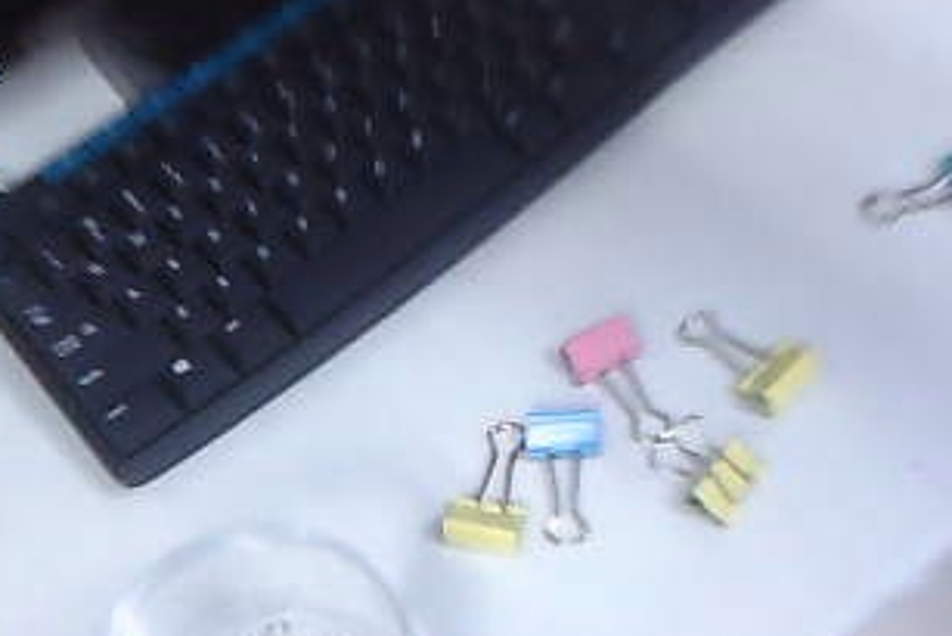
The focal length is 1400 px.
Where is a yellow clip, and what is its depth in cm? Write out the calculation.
Location: (472, 522)
Edge pixels: (441, 519), (521, 530)
Span in the image = √((521 − 441)² + (530 − 519)²) = 81 px
Actual span ≈ 2.7 cm
Distance = focal length × actual span ÷ span in the image = 1400 × 2.7 ÷ 81 = 46.7 cm
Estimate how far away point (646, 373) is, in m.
0.507
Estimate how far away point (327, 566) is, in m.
0.482
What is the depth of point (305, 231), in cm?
54.1
